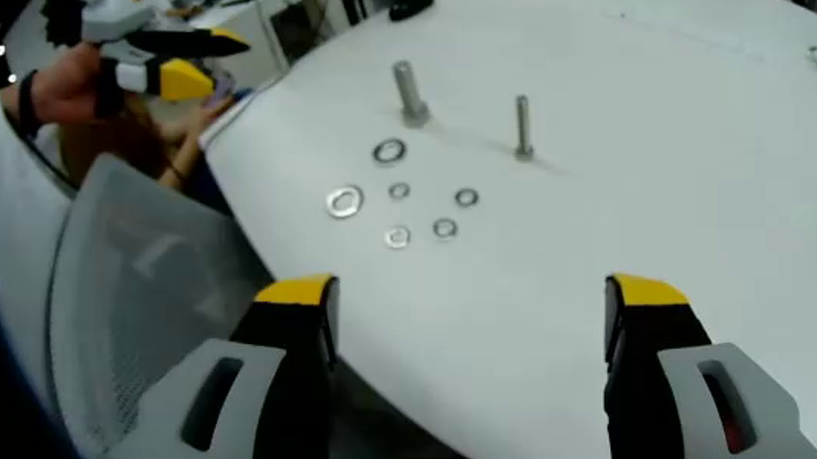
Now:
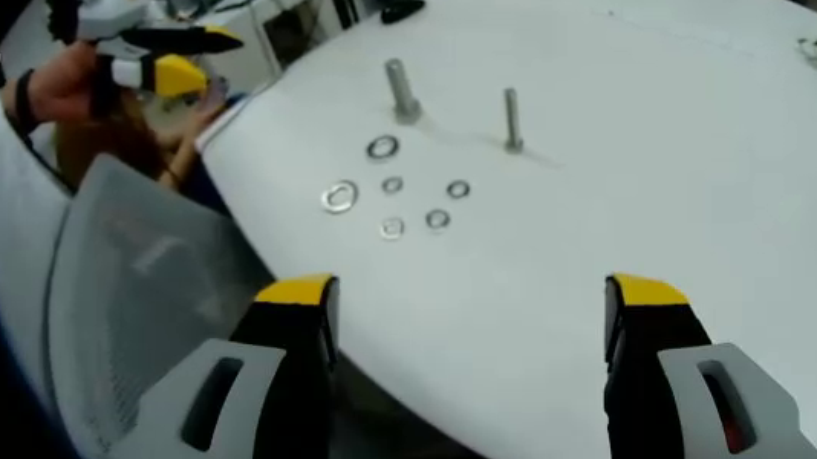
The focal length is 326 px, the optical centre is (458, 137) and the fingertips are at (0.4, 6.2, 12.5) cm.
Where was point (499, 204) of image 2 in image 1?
[508, 212]
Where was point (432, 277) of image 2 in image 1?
[438, 287]
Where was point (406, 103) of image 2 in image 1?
[413, 106]
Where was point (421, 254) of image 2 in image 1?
[427, 262]
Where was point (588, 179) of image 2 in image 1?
[598, 189]
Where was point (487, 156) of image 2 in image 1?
[496, 163]
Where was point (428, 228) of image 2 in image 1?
[435, 237]
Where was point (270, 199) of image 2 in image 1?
[273, 200]
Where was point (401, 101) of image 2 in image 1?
[409, 104]
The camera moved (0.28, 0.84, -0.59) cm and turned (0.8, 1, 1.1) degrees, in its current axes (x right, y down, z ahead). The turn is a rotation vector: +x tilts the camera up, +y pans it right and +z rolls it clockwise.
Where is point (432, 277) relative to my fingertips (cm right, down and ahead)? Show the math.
In image 1: (438, 287)
Lens distortion: too large to triangulate
Estimated depth ≈ 20.8 cm
Right of the camera ≈ -1.8 cm
Down from the camera ≈ 9.6 cm
From the fingertips = (right, down, depth) − fingertips = (-1.8, 9.6, 20.8) − (0.4, 6.2, 12.5) = (-2.2, 3.4, 8.3) cm
If I closed now, would that point be between the fingertips? no
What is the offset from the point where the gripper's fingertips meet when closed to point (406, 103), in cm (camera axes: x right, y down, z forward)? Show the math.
In image 1: (413, 106)
Lens distortion: small
With the camera's turn undone = (413, 106) rotated by (-0.8, -1, -1.1) degrees = (407, 111)
Shift in y = 111 − 103 = 8 px, too small to triangulate
Estimated depth ≈ 33.8 cm
Right of the camera = (x − centre x) × depth ÷ focal length = (406 − 458) × 33.8 ÷ 326 = -5.4 cm
Down from the camera = (y − centre y) × depth ÷ focal length = (103 − 137) × 33.8 ÷ 326 = -3.5 cm
From the fingertips = (right, down, depth) − fingertips = (-5.4, -3.5, 33.8) − (0.4, 6.2, 12.5) = (-5.8, -9.7, 21.3) cm
If I closed now, would that point be between the fingertips? no
